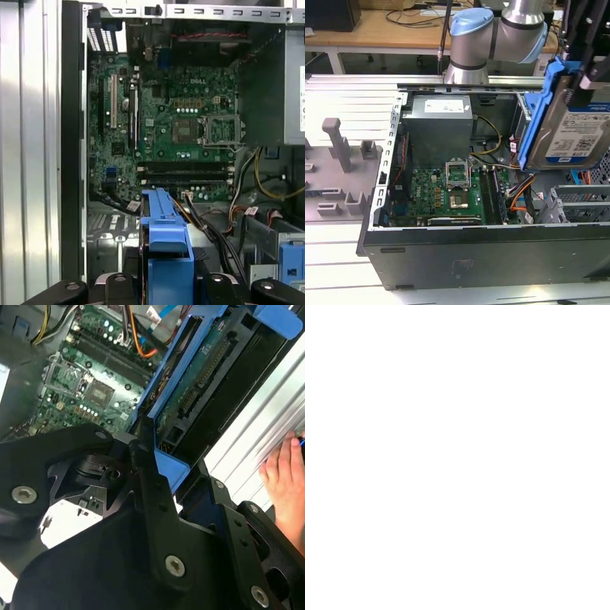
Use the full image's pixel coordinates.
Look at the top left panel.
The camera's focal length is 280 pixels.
### Identify whichever of the motherboard at (182,123) and the disk at (167,242) lies farther from the camera.
the motherboard

### Which has the larger distance to the camera, point (247,201) or point (301,85)?
point (247,201)

### How far back from the lens is point (274,255)?
0.336 m

### Depth to point (192,8), please.
0.306 m

### Camera-to-point (230,176) range?
0.458 m

### Find the distance between point (40,38) and the camera.
0.469 m

### What distance separates point (301,194) from the camera?
0.442 m

